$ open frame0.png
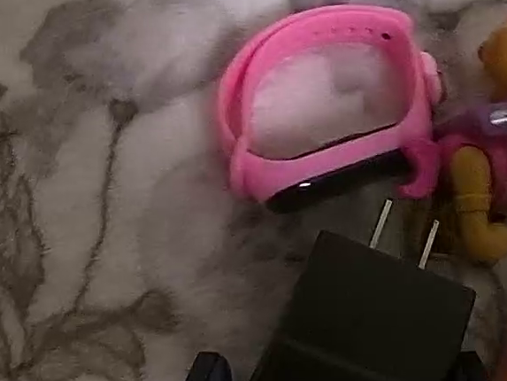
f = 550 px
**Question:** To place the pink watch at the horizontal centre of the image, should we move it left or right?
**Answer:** left

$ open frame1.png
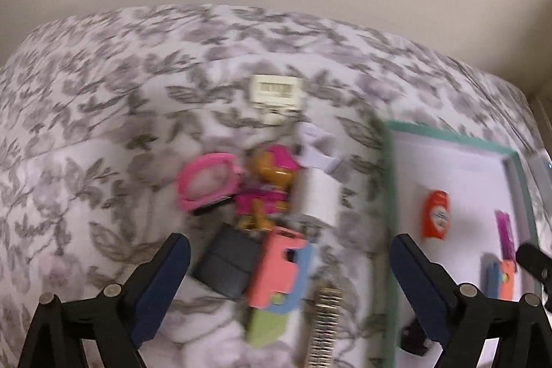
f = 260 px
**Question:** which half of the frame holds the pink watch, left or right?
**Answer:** left

